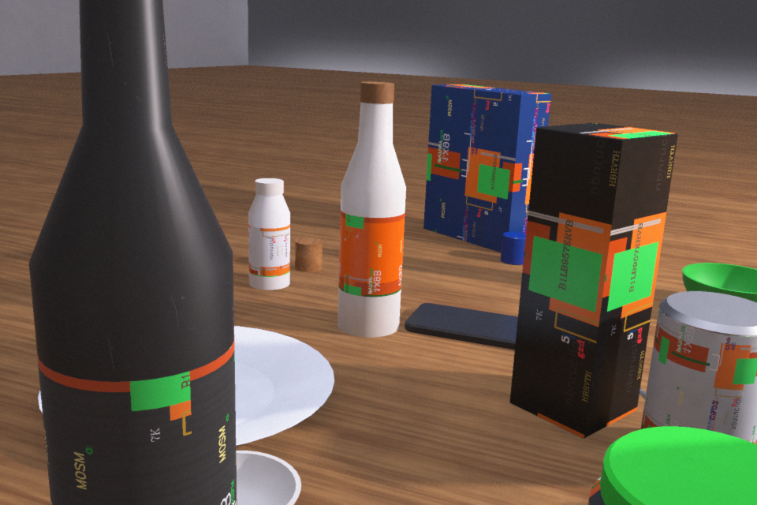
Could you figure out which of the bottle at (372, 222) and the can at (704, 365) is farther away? The bottle.
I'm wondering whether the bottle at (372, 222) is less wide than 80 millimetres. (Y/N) Y.
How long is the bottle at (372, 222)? 232 millimetres.
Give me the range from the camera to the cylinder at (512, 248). 947 millimetres.
